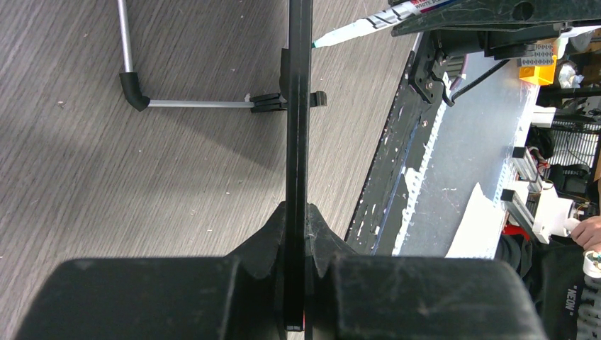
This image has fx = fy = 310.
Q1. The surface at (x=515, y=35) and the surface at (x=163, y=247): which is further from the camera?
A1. the surface at (x=515, y=35)

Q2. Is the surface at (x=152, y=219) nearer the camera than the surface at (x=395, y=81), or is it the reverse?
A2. the surface at (x=152, y=219)

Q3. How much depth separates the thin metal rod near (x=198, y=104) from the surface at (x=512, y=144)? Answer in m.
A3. 0.523 meters

